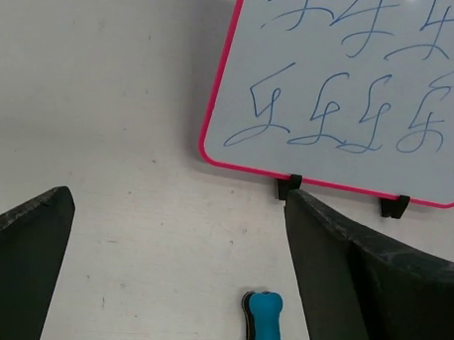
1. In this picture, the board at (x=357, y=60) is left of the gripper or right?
Right.
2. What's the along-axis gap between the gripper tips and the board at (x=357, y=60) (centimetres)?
24.3 centimetres.
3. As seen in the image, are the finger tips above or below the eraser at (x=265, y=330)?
Above.
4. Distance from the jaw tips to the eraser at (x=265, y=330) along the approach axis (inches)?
1.1 inches.
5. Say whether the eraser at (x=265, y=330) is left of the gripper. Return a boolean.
False
